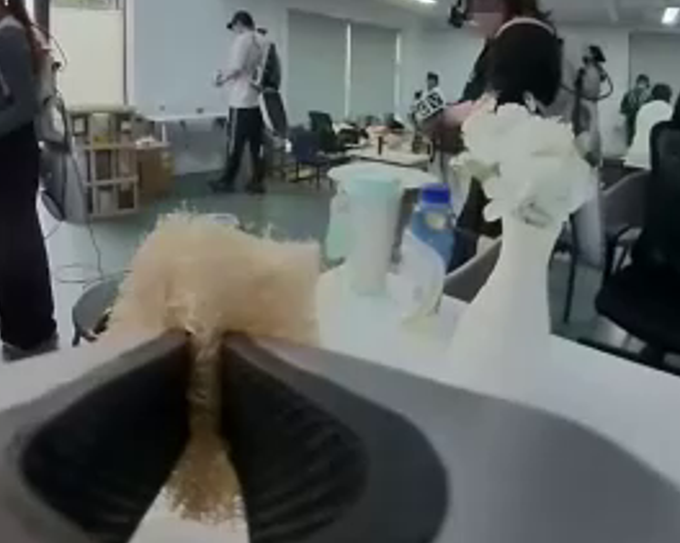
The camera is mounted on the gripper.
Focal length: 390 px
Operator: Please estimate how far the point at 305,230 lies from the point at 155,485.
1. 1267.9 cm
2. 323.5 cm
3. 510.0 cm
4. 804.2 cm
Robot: 2. 323.5 cm
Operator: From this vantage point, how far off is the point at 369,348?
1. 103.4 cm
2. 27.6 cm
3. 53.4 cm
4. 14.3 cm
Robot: 3. 53.4 cm
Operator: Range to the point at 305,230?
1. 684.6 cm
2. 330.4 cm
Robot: 2. 330.4 cm
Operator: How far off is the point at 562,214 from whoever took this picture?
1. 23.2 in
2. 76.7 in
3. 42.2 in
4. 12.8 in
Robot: 4. 12.8 in
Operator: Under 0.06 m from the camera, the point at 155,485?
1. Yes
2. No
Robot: 2. No
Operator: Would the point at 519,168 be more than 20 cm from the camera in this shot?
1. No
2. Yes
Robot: 2. Yes
